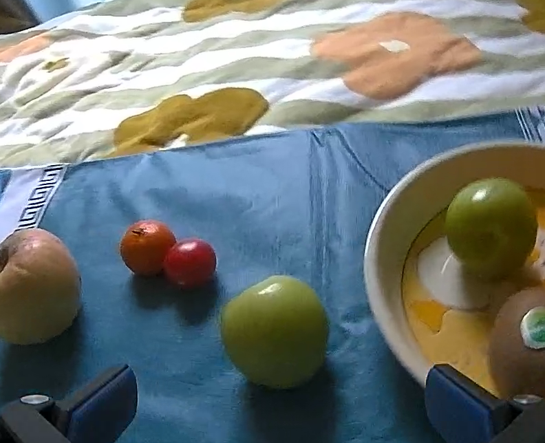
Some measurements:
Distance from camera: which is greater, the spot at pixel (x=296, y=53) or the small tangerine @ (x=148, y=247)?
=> My answer is the spot at pixel (x=296, y=53).
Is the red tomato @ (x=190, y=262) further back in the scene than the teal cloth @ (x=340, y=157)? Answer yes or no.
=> No.
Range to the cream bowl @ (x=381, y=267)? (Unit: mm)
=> Its depth is about 264 mm.
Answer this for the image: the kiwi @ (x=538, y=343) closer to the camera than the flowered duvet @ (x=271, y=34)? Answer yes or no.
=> Yes.
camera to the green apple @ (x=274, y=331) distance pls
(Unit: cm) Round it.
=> I'd say 23 cm.
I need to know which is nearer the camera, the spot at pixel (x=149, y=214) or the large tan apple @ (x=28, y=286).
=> I'd say the large tan apple @ (x=28, y=286).
